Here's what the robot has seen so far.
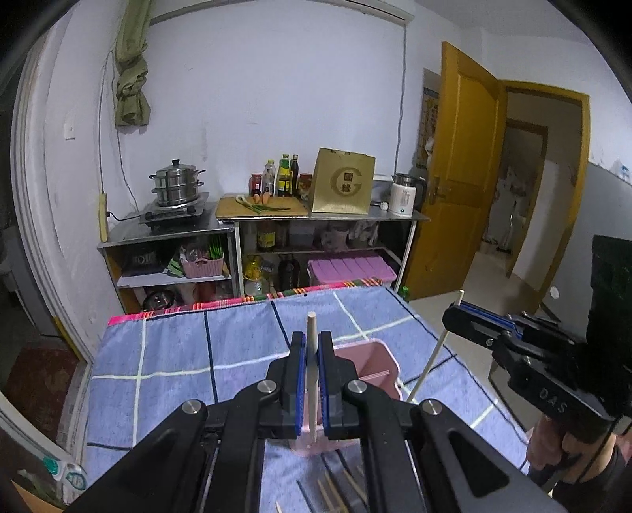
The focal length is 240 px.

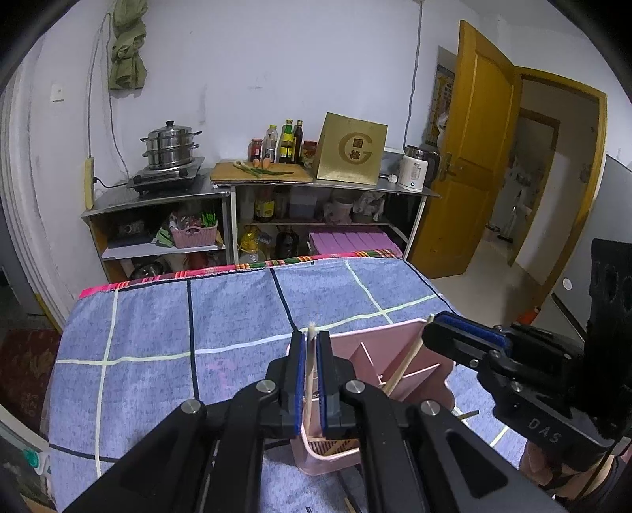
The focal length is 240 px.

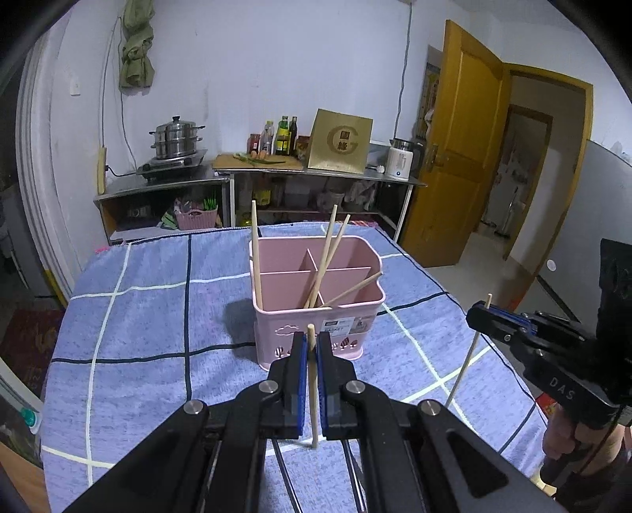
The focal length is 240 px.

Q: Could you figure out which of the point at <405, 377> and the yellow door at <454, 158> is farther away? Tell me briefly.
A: The yellow door at <454, 158>, by depth.
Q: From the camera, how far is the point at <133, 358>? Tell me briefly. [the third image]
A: I'd say 259 millimeters.
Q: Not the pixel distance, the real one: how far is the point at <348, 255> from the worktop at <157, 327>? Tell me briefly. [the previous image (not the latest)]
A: The distance is about 431 millimeters.
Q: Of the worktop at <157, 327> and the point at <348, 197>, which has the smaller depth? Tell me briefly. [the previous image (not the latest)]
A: The worktop at <157, 327> is closer.
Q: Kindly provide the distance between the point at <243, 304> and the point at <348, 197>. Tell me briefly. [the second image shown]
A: About 1275 millimeters apart.
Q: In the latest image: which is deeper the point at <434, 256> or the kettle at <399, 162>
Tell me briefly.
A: The point at <434, 256> is more distant.
